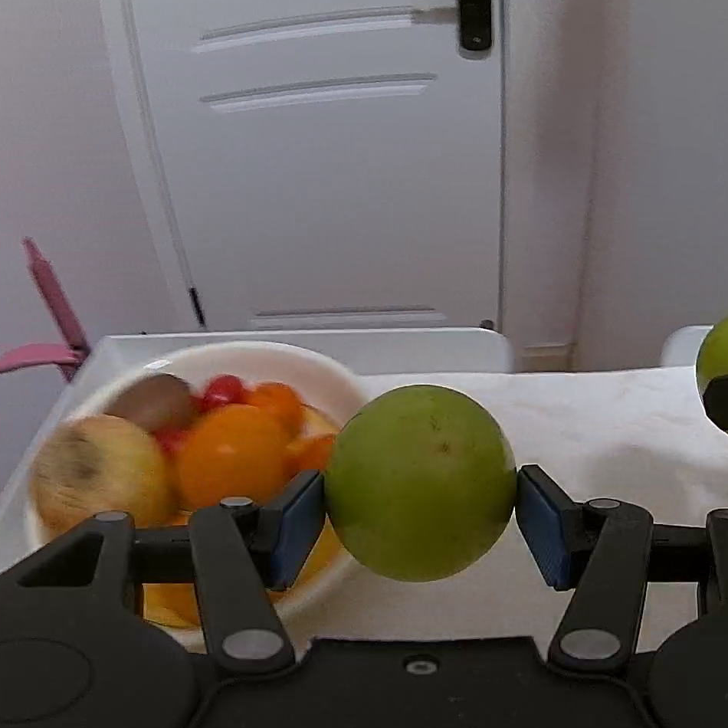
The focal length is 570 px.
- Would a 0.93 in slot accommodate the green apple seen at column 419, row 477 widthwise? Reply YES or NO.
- NO
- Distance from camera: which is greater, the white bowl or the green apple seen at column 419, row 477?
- The white bowl
